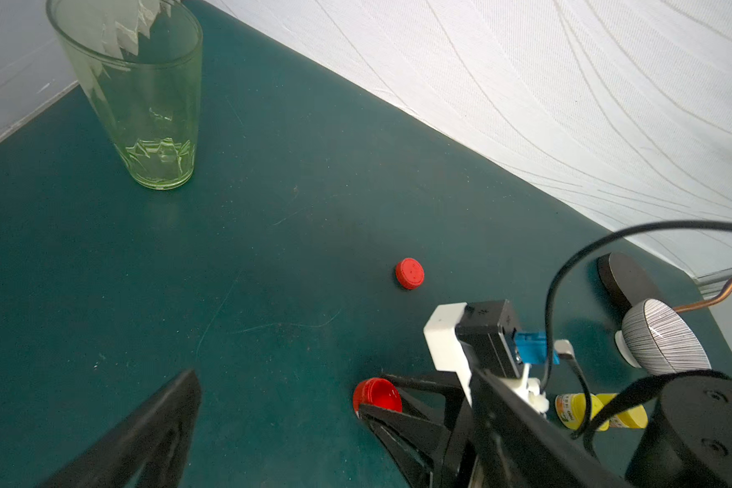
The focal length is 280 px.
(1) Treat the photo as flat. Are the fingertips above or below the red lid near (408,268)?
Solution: below
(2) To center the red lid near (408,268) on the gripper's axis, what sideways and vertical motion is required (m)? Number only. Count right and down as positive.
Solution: 0.084, 0.098
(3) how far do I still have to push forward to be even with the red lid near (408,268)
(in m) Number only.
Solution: 0.212
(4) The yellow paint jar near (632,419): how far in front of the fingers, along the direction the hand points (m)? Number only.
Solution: 0.125
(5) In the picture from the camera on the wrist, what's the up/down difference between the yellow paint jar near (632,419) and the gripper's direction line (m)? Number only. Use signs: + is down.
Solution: 0.228
